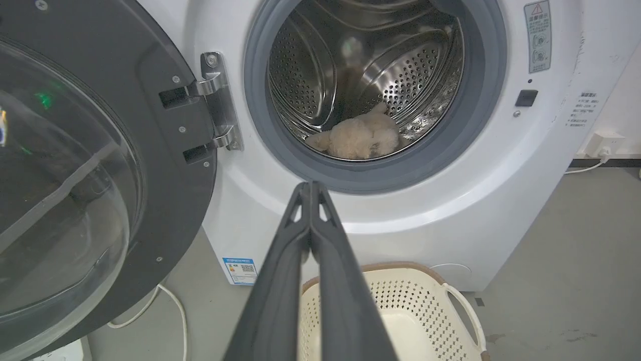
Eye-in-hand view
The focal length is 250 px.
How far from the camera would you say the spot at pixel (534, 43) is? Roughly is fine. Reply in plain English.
Its depth is about 272 mm.

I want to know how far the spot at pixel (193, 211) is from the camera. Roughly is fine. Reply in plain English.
Roughly 348 mm from the viewpoint.

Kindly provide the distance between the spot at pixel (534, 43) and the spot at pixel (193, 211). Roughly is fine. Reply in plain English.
It comes to 488 mm.

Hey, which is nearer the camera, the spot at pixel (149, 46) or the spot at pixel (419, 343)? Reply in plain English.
The spot at pixel (149, 46) is the nearer one.

